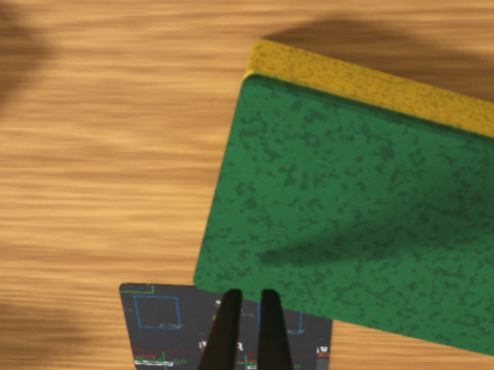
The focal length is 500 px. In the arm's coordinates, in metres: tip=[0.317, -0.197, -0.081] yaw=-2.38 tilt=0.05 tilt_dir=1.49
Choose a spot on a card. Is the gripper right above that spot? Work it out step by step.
Card: at (186, 324)
Spot straight below the gripper: (255, 264)
Offset right in the picture ≈ -0.034 m
Offset up in the picture ≈ -0.064 m
Picture right, in the arm's axes = (cos(yaw), sin(yaw)) = (cos(-2.38), sin(-2.38)) = (-0.724, -0.690)
Picture up, in the arm's axes = (-sin(yaw), cos(yaw)) = (0.690, -0.724)
Move = offset right × picture right + offset up × picture up = -0.034 × (-0.724, -0.690) + (-0.064) × (0.690, -0.724) = (-0.020, 0.070) m
Goal = tip + move = (0.317, -0.197) + (-0.020, 0.070) = (0.297, -0.127) m
Length of the move = √((-0.020)² + 0.070²) = 0.073 m
Lined up (within 0.02 m)? 0.073 ≥ 0.02, so no
